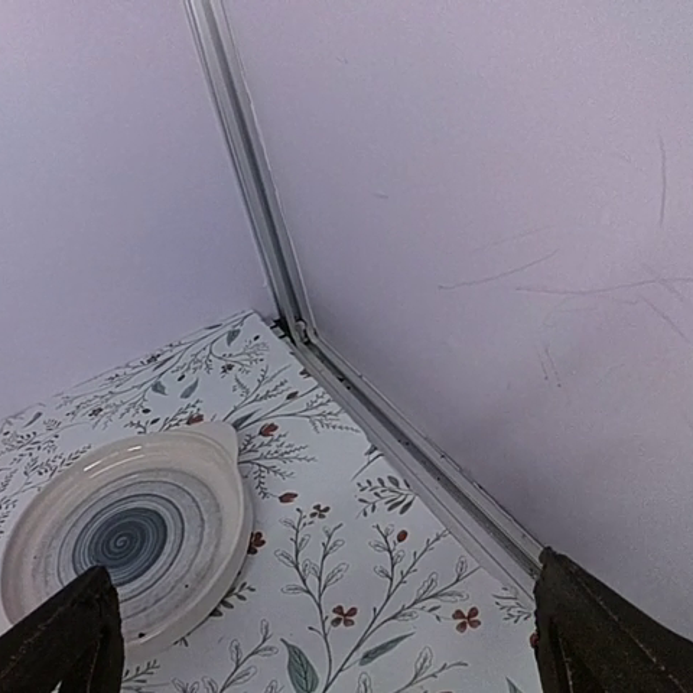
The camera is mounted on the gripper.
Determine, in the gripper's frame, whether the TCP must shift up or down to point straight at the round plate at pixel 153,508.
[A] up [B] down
B
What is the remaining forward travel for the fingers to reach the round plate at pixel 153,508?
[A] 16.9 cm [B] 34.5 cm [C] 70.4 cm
A
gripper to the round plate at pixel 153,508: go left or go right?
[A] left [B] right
A
